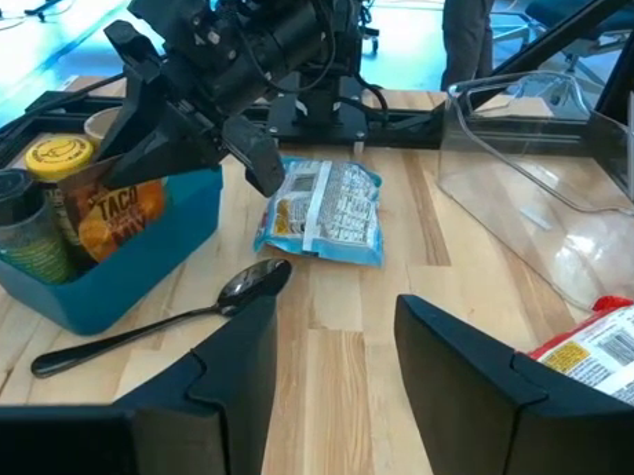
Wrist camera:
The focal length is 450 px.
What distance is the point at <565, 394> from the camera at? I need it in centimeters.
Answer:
6.2 cm.
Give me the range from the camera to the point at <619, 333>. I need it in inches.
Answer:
The depth is 12.5 in.
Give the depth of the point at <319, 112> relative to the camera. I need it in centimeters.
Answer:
About 55.8 cm from the camera.
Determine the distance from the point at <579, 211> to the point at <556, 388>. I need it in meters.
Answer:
Just about 0.356 m.
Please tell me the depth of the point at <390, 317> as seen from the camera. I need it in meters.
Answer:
Close to 0.369 m.
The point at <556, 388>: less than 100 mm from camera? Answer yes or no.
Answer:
Yes
